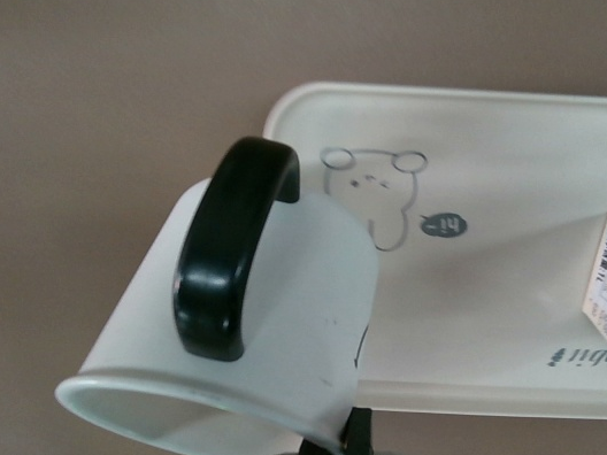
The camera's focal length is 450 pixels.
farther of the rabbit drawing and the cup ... The rabbit drawing
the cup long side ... 12 cm
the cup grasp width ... 8 cm
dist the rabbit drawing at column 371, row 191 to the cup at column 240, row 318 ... 17 cm
